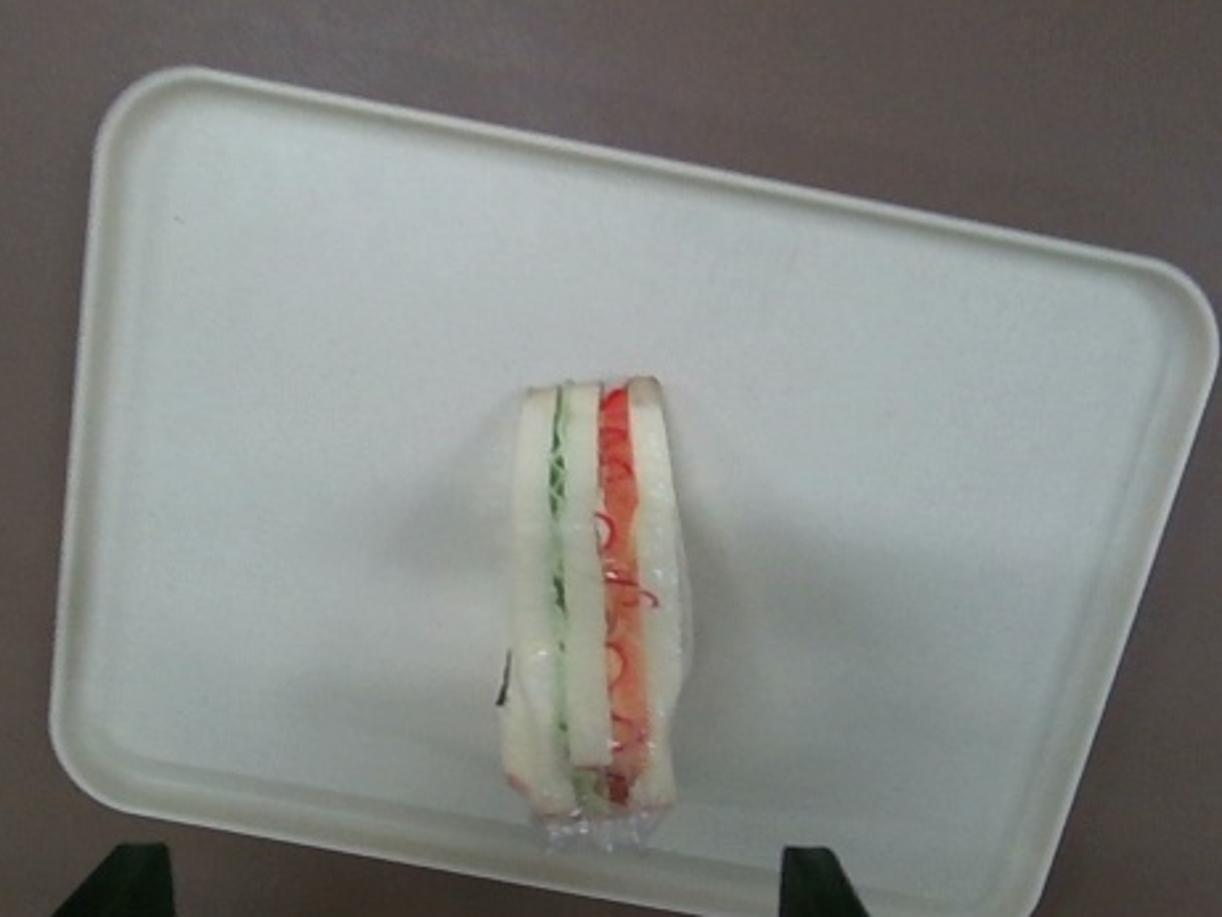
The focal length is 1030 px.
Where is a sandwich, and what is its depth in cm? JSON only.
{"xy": [597, 602], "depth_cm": 30.2}
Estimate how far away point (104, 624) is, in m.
0.378
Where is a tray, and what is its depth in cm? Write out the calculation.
Position in the image: (261, 306)
Edge pixels: (74, 423), (1127, 629)
Size in the image = √((1127 − 74)² + (629 − 423)²) = 1073 px
Physical size ≈ 38.3 cm
Distance = focal length × physical size / size in the image = 1030 × 38.3 / 1073 = 36.8 cm
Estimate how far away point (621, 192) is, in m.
0.340
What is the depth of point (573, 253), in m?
0.345
